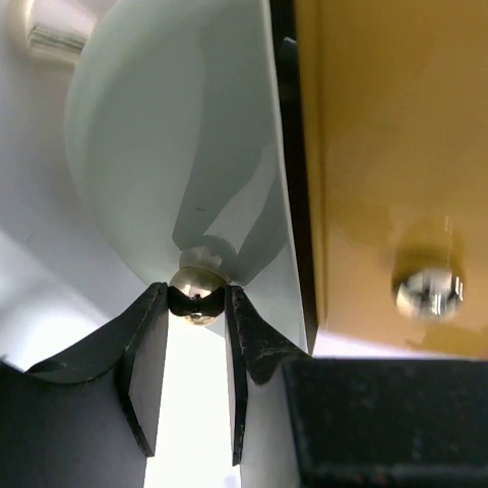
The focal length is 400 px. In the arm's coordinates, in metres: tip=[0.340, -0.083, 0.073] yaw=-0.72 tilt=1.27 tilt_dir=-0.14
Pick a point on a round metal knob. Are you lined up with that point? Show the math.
Round metal knob: pixel (429, 294)
Going straight down, the gripper lands at: (196, 292)
Gap right in the picture ≈ 0.011 m
Gap up in the picture ≈ 0.007 m
Picture right, in the arm's axes = (cos(yaw), sin(yaw)) = (cos(-0.72), sin(-0.72)) = (0.752, -0.659)
Picture up, in the arm's axes = (-sin(yaw), cos(yaw)) = (0.659, 0.752)
Move = gap right × picture right + gap up × picture up = 0.011 × (0.752, -0.659) + 0.007 × (0.659, 0.752) = (0.013, -0.002) m
Goal = tip + move = (0.340, -0.083) + (0.013, -0.002) = (0.353, -0.085) m
Distance to move = √(0.013² + (-0.002)²) = 0.013 m
Lined up (within 0.02 m)? 0.013 < 0.02, so yes
